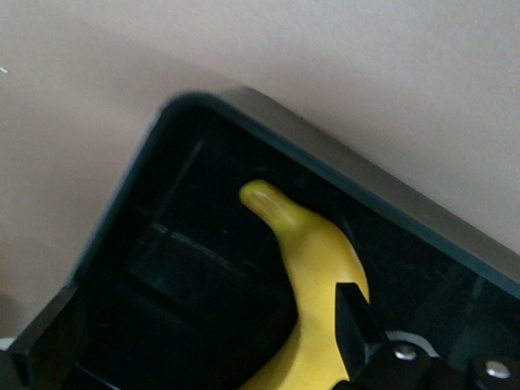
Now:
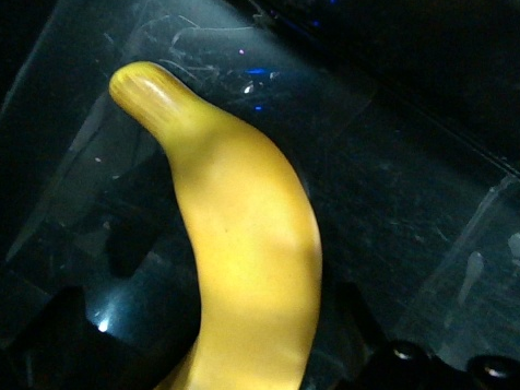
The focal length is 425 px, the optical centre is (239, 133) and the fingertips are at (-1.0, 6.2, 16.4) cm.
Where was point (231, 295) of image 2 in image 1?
[318, 316]
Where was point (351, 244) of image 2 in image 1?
[384, 280]
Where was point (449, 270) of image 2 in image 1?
[447, 295]
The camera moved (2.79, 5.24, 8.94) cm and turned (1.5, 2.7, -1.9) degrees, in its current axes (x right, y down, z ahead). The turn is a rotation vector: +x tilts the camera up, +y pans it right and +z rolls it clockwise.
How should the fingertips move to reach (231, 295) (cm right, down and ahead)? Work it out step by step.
In image 1: (318, 316)
Lens distortion: small
Without the rotation = (318, 316) rotated by (-1.5, -2.7, 1.9) degrees = (292, 330)
Shift in x = 292 − 231 = 61 px
Pixels from centre = 292 − 239 = 53 px
Depth = (focal length × move right − pixels from centre × move ahead) ÷ shift = (425 × 2.79 − 53 × 8.94) ÷ 61 = (1185.75 − 473.82) ÷ 61 = 711.93 ÷ 61 = 11.7 cm
Right of the camera = (x − centre x) × depth ÷ focal length = (231 − 239) × 11.7 ÷ 425 = -0.2 cm
Down from the camera = (y − centre y) × depth ÷ focal length = (295 − 133) × 11.7 ÷ 425 = 4.5 cm
Offset = (right, down, depth) − fingertips = (-0.2, 4.5, 11.7) − (-1.0, 6.2, 16.4) = (0.8, -1.7, -4.7) cm
Would closing now pinch that exact spot? no
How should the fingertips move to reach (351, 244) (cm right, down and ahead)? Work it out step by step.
In image 1: (384, 280)
Lens distortion: small
Without the rotation = (384, 280) rotated by (-1.5, -2.7, 1.9) degrees = (358, 295)
Shift in y = 295 − 244 = 51 px
Pixels from centre = 295 − 133 = 162 px
Depth = (focal length × move down − pixels from centre × move ahead) ÷ shift = (425 × 5.24 − 162 × 8.94) ÷ 51 = (2227 − 1448.28) ÷ 51 = 778.72 ÷ 51 = 15.3 cm
Right of the camera = (x − centre x) × depth ÷ focal length = (351 − 239) × 15.3 ÷ 425 = 4.0 cm
Down from the camera = (y − centre y) × depth ÷ focal length = (244 − 133) × 15.3 ÷ 425 = 4.0 cm
Offset = (right, down, depth) − fingertips = (4.0, 4.0, 15.3) − (-1.0, 6.2, 16.4) = (5.0, -2.2, -1.1) cm
Would closing now pinch that exact spot? no
